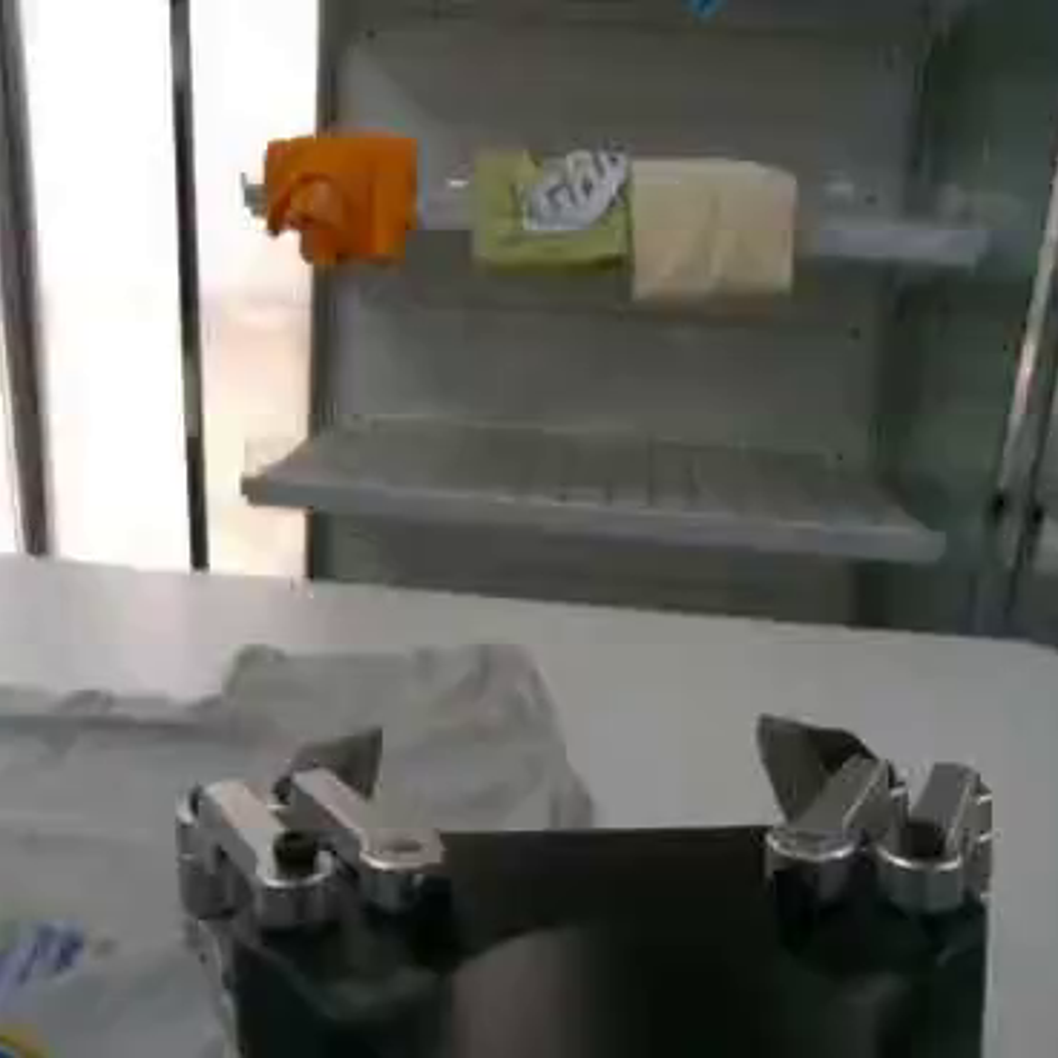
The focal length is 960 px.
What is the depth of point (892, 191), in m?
1.456
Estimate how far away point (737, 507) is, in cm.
124.8
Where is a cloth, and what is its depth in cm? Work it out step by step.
Position in the image: (711, 202)
Opposite edges: (633, 230), (792, 230)
Apparent span = 792 - 633 = 159 px
True span: about 18.5 cm
Distance = focal length * true span / apparent span = 960 * 18.5 / 159 = 111.7 cm
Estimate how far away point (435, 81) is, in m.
1.472
